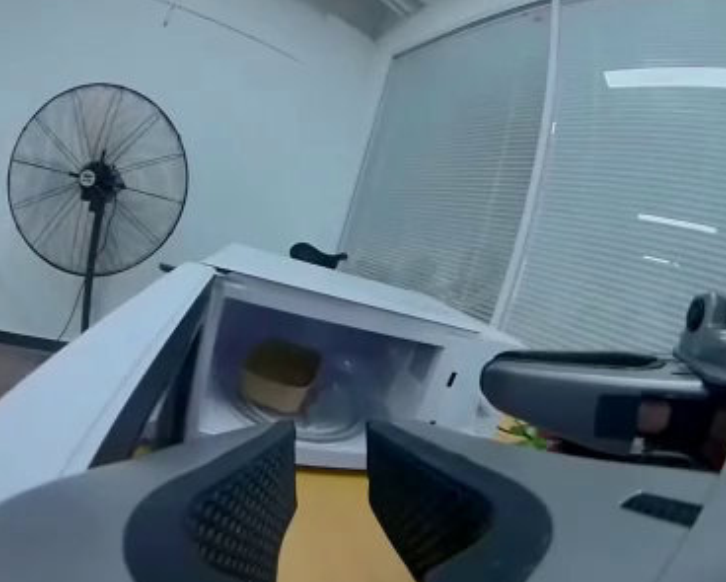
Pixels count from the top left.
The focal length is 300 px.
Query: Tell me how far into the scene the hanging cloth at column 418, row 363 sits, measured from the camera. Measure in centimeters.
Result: This image doesn't seem to have a hanging cloth in it.
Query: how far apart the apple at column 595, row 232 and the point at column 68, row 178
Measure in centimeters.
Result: I don't see the apple anywhere in the frame.
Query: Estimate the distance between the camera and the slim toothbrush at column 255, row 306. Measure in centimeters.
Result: No slim toothbrush in view, so I can't say.
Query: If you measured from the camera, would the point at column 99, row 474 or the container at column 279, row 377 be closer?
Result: The point at column 99, row 474.
